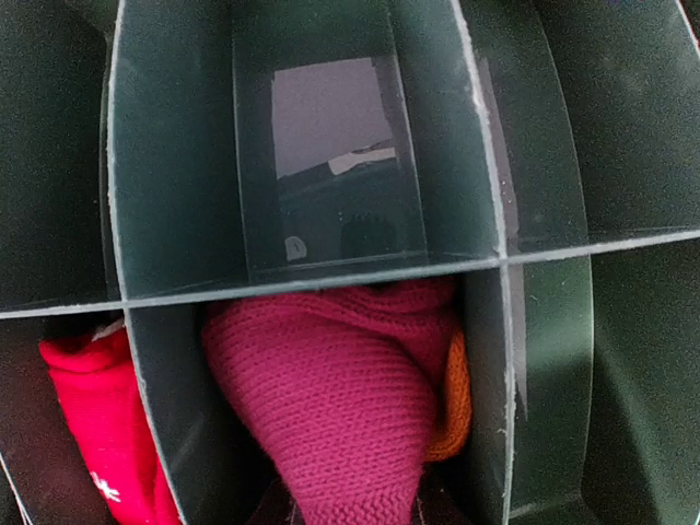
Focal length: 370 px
Distance of the point at 295,150 from camera < 5 centimeters? Reply YES or NO.

NO

Distance of the point at 642,72 from camera < 3 centimeters? Reply YES or NO.

NO

Distance of the point at 487,91 from camera < 30 centimeters? Reply YES or NO.

YES

